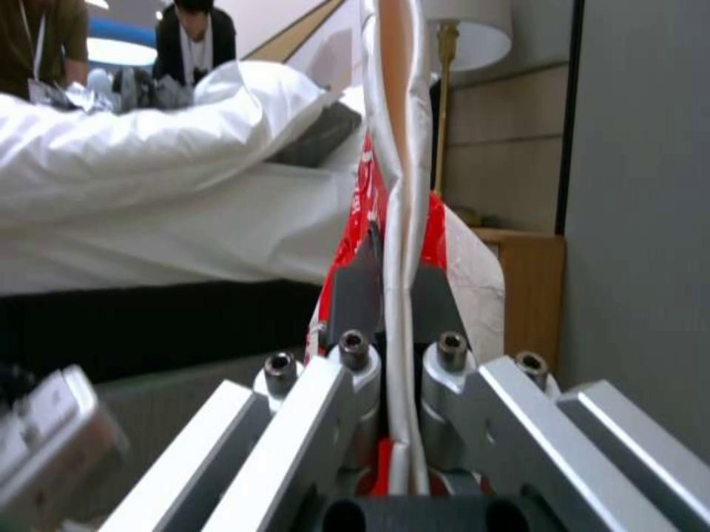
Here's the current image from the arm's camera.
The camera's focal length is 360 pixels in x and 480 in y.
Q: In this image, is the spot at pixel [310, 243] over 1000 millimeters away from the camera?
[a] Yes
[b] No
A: [b] No
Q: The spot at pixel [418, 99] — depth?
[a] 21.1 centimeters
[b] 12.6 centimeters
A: [b] 12.6 centimeters
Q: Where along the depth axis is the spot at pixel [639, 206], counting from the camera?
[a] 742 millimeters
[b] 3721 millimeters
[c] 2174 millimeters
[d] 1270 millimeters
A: [a] 742 millimeters
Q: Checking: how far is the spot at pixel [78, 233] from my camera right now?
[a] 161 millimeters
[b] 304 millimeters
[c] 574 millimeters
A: [c] 574 millimeters
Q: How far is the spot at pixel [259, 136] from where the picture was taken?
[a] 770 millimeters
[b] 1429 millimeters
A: [a] 770 millimeters
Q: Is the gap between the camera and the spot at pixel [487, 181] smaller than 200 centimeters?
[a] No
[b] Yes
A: [b] Yes
